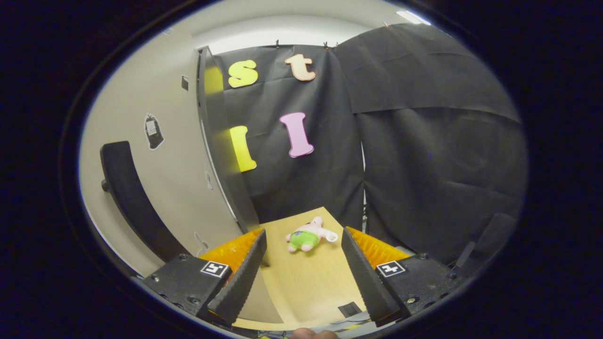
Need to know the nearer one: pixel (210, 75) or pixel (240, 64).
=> Should be pixel (210, 75).
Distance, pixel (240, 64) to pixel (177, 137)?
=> About 106 centimetres.
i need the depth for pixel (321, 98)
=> 99 centimetres.
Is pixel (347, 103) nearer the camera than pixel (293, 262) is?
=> No.
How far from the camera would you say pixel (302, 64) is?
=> Somewhere near 91 centimetres.
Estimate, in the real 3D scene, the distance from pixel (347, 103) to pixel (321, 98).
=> Around 21 centimetres, point to point.
